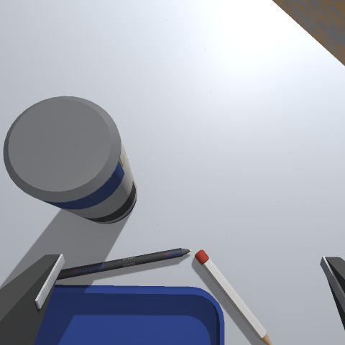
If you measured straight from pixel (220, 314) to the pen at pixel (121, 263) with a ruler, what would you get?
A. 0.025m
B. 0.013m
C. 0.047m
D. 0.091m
D.
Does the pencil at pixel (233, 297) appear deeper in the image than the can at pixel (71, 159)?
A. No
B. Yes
B.
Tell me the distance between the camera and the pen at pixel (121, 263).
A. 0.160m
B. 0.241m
B.
